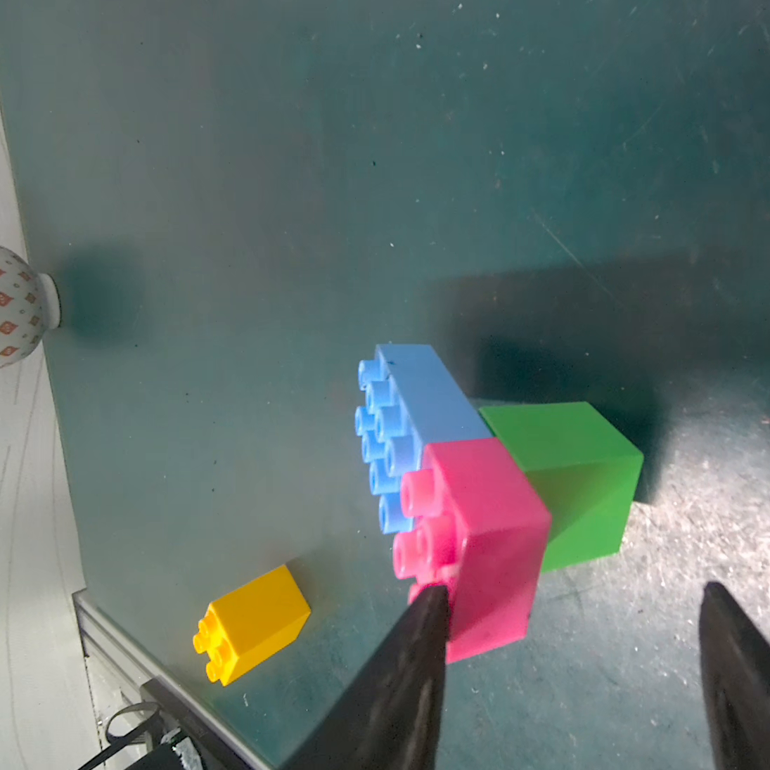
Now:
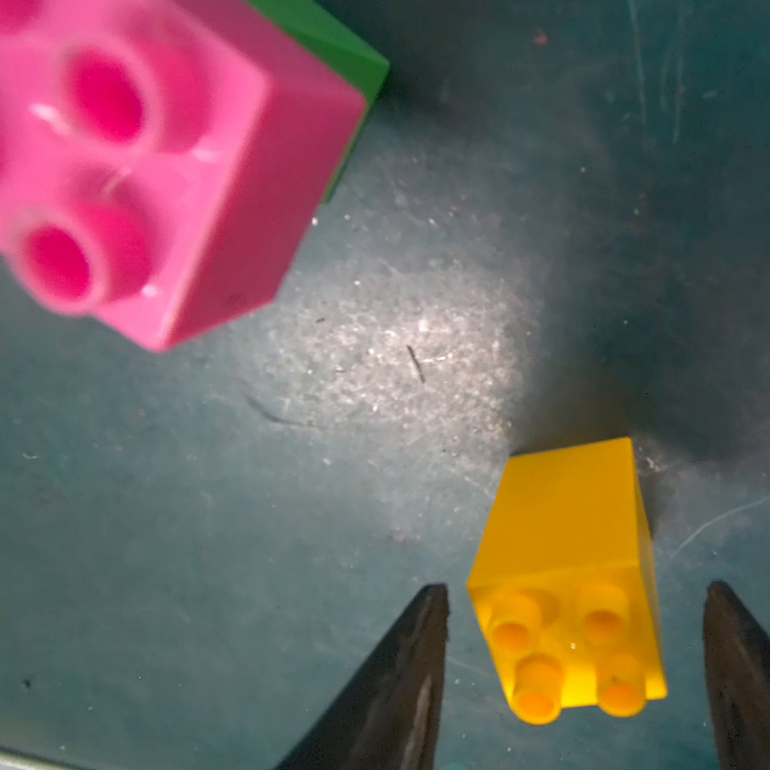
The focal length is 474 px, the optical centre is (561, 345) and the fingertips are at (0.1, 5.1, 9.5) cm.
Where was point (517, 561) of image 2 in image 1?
out of view
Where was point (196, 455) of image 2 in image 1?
[566, 704]
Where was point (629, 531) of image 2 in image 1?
out of view
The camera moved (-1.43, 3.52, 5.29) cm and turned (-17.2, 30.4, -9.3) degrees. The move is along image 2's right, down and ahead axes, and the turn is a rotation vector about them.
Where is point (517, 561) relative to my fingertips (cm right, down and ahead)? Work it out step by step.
Match in image 1: out of view, so can't triangulate
Estimated depth: about 8.4 cm
Right of the camera: about -0.8 cm
Down from the camera: about 3.6 cm
From the fingertips = (right, down, depth) - fingertips = (-0.8, 3.6, 8.4) - (0.1, 5.1, 9.5) = (-0.9, -1.5, -1.1) cm
Would the fingertips close on that exact spot? no
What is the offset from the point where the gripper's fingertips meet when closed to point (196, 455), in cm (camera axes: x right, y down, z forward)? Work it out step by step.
Match in image 1: (566, 704)
Lens distortion: small, but non-square pixels can throw off triangulation
Estimated depth: about 13.0 cm
Right of the camera: about -10.1 cm
Down from the camera: about 2.8 cm
From the fingertips = (right, down, depth) - fingertips = (-10.1, 2.8, 13.0) - (0.1, 5.1, 9.5) = (-10.2, -2.3, 3.5) cm
Would the fingertips close on that exact spot? no
